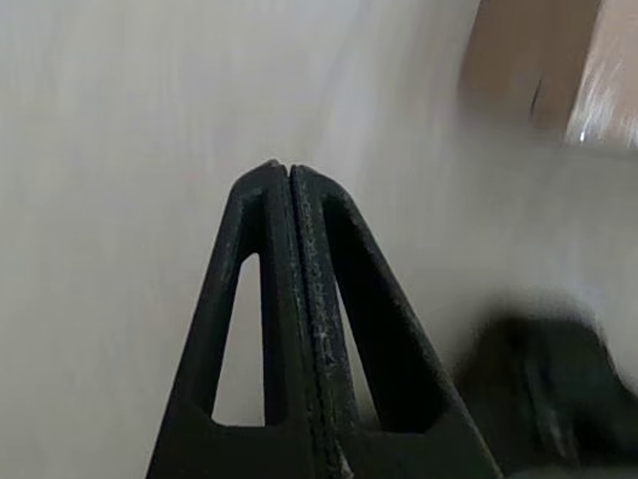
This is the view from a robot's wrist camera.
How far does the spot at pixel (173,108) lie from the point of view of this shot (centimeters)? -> Looks like 60.2 cm.
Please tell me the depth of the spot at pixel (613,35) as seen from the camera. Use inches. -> The depth is 18.9 in.
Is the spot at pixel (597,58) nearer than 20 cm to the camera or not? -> Nope.
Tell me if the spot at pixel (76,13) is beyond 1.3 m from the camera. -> Nope.
